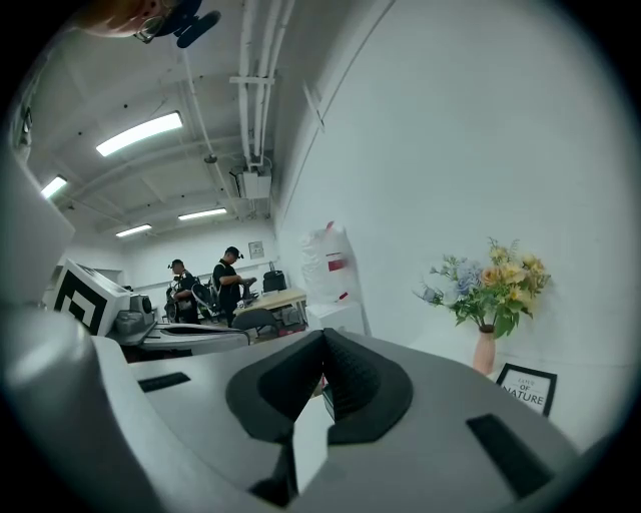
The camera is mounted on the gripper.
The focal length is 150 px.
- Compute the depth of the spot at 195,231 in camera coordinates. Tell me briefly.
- Around 376 centimeters.
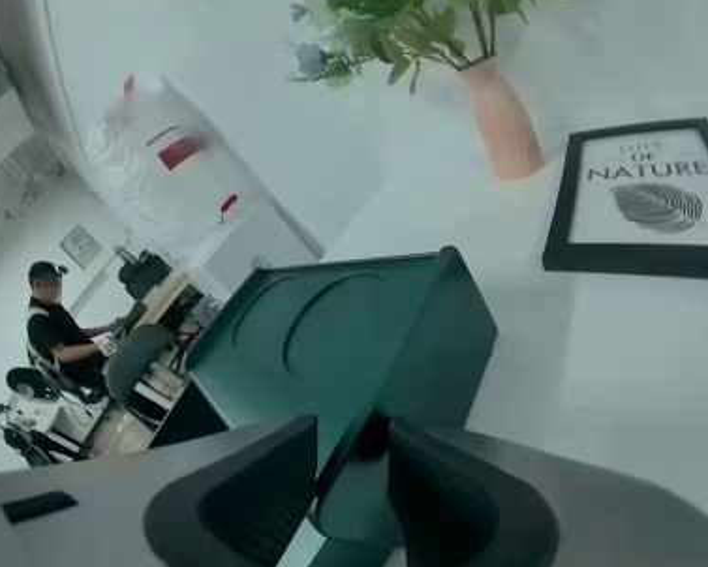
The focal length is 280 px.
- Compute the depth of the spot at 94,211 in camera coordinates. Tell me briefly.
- Around 319 centimeters.
